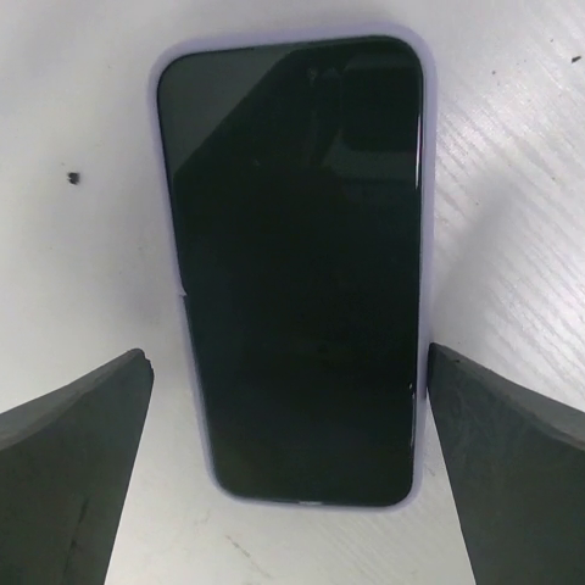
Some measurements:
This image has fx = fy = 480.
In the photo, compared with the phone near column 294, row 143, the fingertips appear lower.
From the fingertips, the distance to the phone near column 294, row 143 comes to 63 mm.
